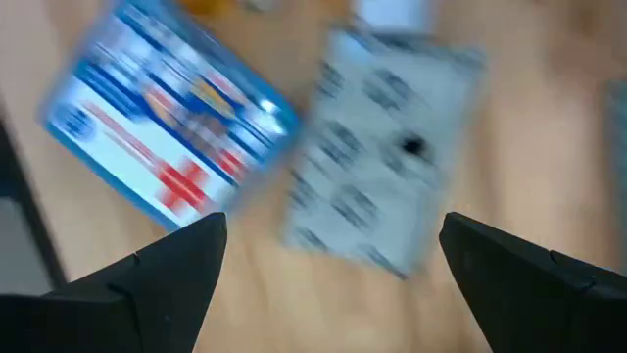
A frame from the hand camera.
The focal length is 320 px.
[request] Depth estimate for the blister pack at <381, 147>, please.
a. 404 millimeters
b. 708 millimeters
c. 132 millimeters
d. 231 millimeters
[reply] d
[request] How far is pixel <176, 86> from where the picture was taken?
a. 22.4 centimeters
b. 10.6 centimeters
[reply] a
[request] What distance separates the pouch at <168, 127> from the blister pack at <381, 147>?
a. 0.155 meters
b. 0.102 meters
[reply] a
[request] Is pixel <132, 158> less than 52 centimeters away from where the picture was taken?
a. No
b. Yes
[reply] b
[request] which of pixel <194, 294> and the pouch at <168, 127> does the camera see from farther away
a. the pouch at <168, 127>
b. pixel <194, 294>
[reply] a
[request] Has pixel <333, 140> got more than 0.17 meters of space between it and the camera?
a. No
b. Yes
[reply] b
